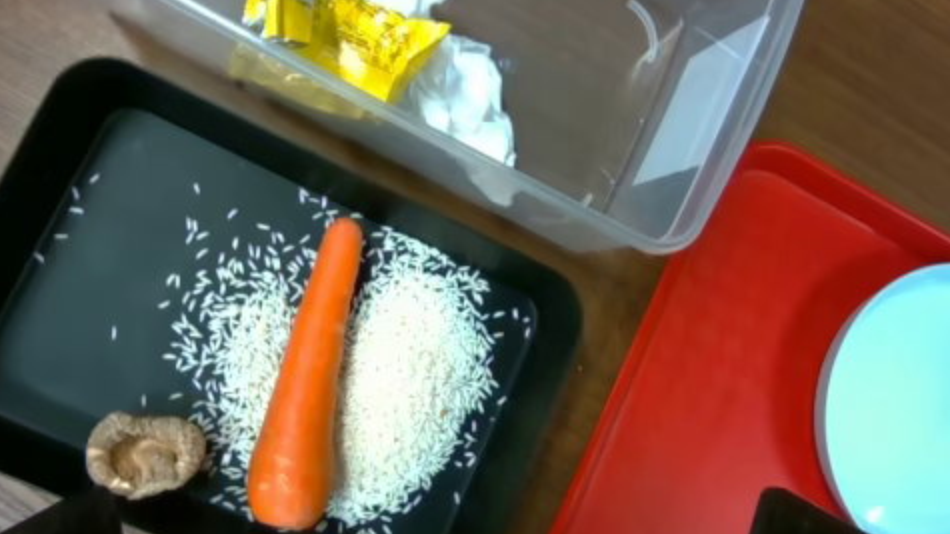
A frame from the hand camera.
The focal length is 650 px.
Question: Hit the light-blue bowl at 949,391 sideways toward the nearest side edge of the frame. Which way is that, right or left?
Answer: right

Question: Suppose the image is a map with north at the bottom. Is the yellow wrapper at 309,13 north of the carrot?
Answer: no

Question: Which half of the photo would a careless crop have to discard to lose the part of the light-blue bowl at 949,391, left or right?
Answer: right

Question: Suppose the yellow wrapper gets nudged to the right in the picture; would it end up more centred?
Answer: yes

